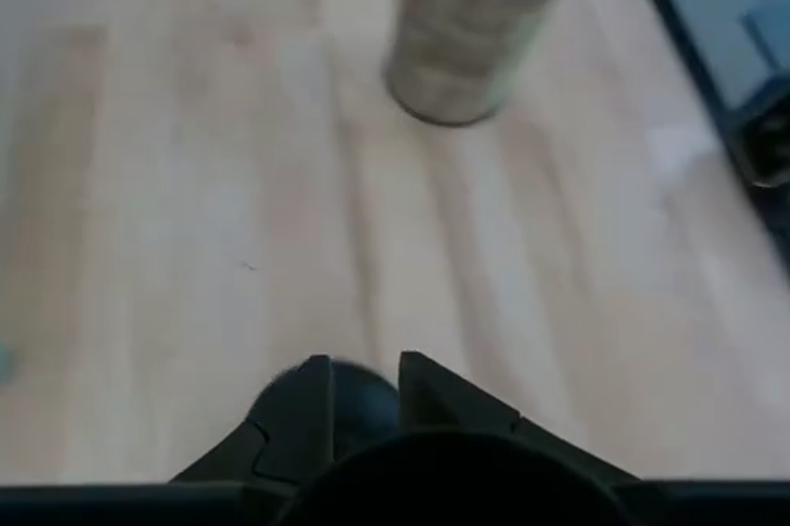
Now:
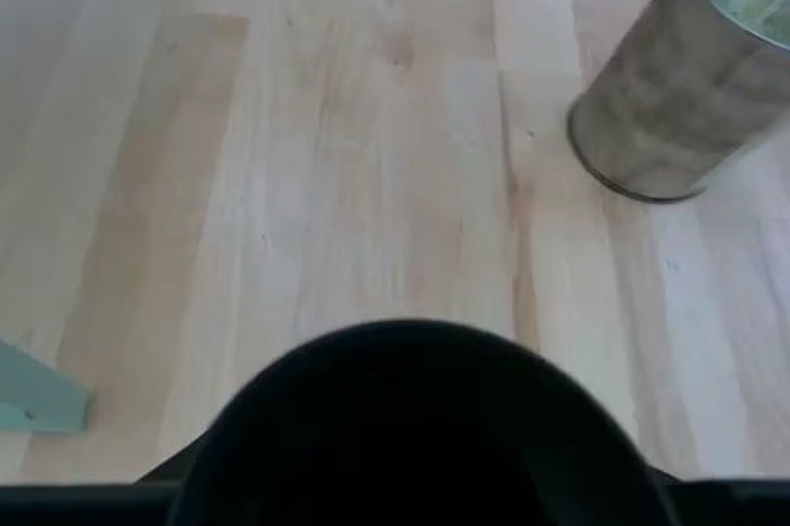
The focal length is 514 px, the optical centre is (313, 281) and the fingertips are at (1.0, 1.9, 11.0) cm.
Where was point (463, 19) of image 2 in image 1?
out of view
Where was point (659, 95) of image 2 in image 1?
[428, 39]
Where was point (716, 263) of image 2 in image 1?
[512, 171]
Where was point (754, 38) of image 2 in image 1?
out of view
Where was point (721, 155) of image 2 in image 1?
[488, 79]
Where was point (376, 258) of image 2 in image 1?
[235, 205]
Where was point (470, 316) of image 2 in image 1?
[316, 240]
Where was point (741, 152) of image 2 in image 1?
[502, 74]
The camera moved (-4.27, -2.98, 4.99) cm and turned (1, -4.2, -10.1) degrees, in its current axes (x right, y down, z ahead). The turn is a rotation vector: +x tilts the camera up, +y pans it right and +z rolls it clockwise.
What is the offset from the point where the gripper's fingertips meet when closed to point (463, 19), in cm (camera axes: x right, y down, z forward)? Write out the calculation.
In image 1: out of view, so can't triangulate
Depth ≈ 29.5 cm
Right of the camera ≈ 8.7 cm
Down from the camera ≈ -15.2 cm
From the fingertips = (right, down, depth) - fingertips = (8.7, -15.2, 29.5) - (1.0, 1.9, 11.0) = (7.7, -17.1, 18.5) cm
Would closing now pinch that exact spot? no
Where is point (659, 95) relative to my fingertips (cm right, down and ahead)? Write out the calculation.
In image 1: (428, 39)
Lens distortion: small
Corrected for the turn = (428, 39) rotated by (-1, 4.2, 10.1) degrees = (508, 72)
Parallax in x = 508 - 659 = -151 px
Pixels from centre = 508 - 313 = 195 px
Depth = (focal length × move right - pixels from centre × move ahead) / parallax = (514 × (-4.27) - 195 × 4.99) / (-151) = (-2194.78 - 973.05) / (-151) = -3167.83 / (-151) = 21.0 cm
Right of the camera ≈ 14.4 cm
Down from the camera ≈ -7.7 cm
From the fingertips = (right, down, depth) - fingertips = (14.4, -7.7, 21.0) - (1.0, 1.9, 11.0) = (13.4, -9.6, 10.0) cm
Would closing now pinch that exact spot? no
